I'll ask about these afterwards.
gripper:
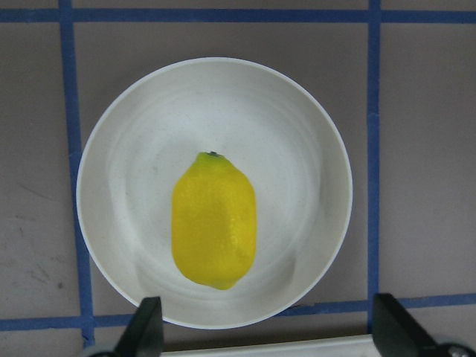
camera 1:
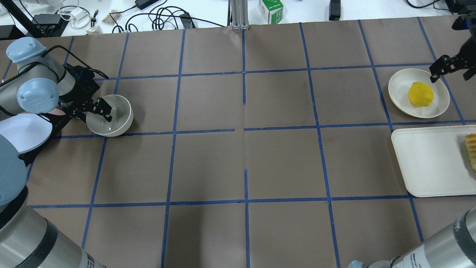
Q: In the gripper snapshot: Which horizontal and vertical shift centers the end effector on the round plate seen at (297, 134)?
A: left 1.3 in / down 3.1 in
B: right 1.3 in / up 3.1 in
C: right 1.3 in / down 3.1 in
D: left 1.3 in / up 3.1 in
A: B
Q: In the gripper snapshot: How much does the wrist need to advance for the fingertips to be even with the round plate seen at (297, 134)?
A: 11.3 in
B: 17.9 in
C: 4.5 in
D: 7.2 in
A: C
